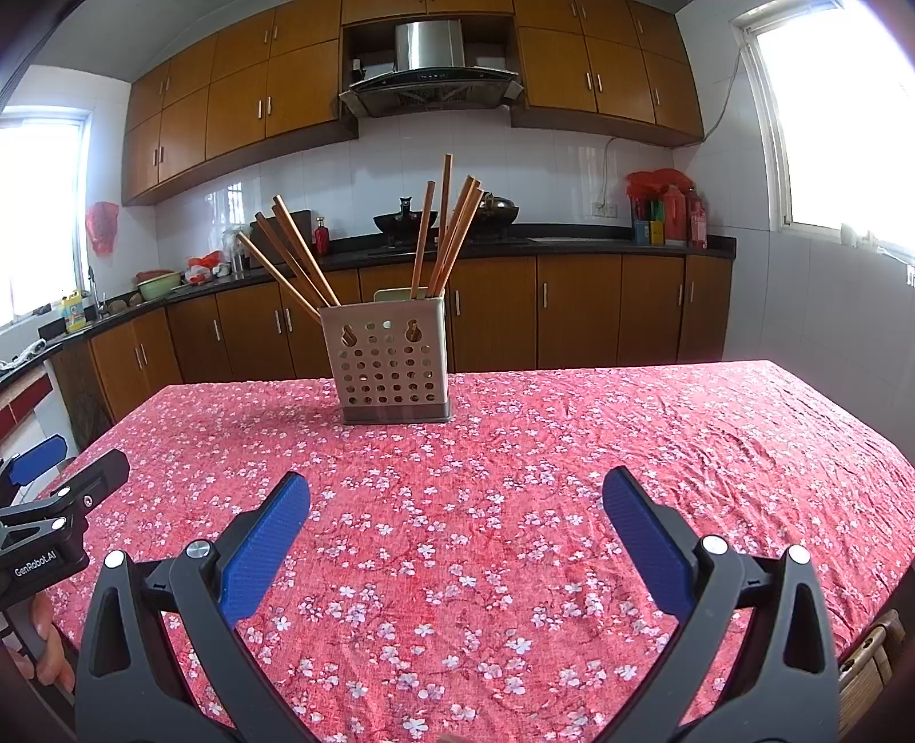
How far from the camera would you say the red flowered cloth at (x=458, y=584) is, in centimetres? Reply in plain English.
From where the picture was taken, the red flowered cloth at (x=458, y=584) is about 20.2 centimetres away.
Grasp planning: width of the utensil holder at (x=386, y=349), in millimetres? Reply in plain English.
The utensil holder at (x=386, y=349) measures 130 millimetres across.
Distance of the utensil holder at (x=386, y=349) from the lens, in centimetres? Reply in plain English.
The z-distance from the camera to the utensil holder at (x=386, y=349) is 36.9 centimetres.
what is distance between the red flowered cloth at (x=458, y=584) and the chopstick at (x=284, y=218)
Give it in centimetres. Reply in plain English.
The red flowered cloth at (x=458, y=584) and the chopstick at (x=284, y=218) sit about 34.1 centimetres from each other.
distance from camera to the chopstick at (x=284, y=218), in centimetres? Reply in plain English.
The distance from the camera to the chopstick at (x=284, y=218) is 28.5 centimetres.
